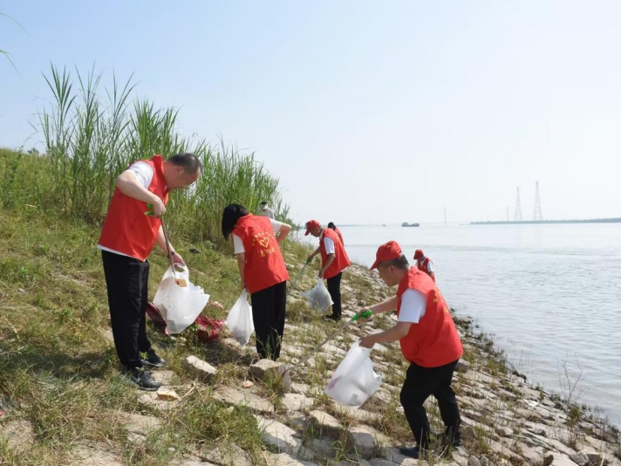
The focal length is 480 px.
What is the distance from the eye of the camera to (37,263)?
5.04 metres

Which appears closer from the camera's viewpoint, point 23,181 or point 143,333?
point 143,333

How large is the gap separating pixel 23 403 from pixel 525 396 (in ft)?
16.8

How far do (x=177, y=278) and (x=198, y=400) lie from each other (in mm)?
1400

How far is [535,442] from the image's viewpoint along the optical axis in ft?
13.1

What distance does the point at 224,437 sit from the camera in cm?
287

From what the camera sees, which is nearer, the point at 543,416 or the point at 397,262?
the point at 397,262

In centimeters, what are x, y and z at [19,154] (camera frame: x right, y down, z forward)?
(-573, -156, 964)

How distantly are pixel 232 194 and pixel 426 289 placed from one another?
25.1 feet

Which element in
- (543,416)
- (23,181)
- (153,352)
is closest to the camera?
(153,352)

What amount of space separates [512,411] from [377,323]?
3.35m

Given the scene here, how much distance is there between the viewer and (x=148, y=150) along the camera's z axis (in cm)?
771

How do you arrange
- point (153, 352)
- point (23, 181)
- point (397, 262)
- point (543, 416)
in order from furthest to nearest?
point (23, 181) → point (543, 416) → point (153, 352) → point (397, 262)

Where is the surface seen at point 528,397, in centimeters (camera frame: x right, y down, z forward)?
(255, 192, 561)

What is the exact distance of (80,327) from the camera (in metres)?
4.01

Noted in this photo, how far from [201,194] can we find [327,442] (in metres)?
7.54

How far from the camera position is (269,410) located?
3480 mm

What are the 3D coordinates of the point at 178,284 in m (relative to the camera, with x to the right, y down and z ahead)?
(-1.18, 0.46, 4.35)

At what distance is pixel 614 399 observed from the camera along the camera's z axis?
5905mm

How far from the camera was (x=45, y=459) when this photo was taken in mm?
2286

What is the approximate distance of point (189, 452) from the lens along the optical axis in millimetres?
2739

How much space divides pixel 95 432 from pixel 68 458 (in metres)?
0.25

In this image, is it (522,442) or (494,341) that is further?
(494,341)
